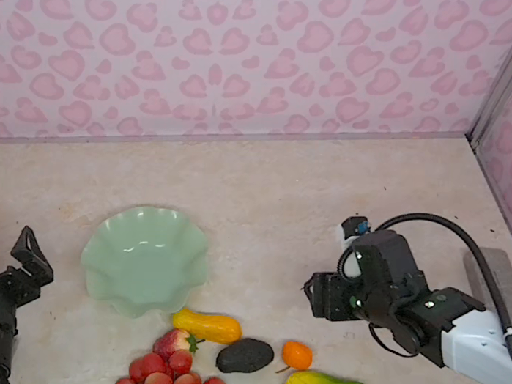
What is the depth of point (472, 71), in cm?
114.4
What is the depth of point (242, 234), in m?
1.08
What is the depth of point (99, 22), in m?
1.05
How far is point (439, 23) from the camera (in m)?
1.06
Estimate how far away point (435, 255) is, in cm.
104.2
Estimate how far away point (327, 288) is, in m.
0.77
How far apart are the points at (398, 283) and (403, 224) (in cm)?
12.3
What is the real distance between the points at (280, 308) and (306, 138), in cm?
45.9
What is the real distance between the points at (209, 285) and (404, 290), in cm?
40.5
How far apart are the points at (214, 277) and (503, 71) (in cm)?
73.1
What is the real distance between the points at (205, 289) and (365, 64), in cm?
56.5
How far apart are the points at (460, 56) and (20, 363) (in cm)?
102.2
